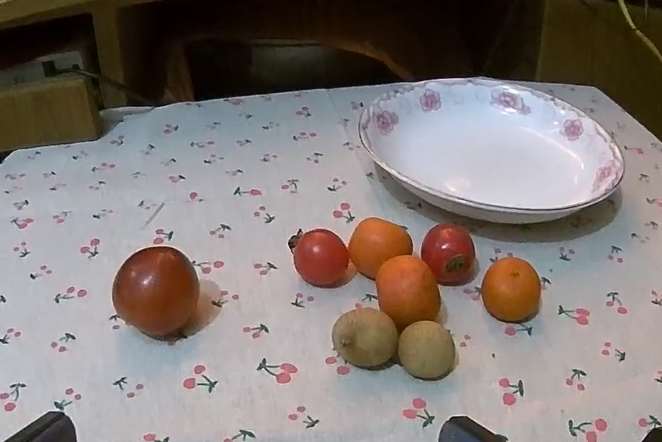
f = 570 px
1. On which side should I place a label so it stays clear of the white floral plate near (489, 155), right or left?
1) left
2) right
1)
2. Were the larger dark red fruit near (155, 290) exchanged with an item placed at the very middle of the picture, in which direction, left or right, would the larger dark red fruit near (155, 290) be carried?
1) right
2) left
1)
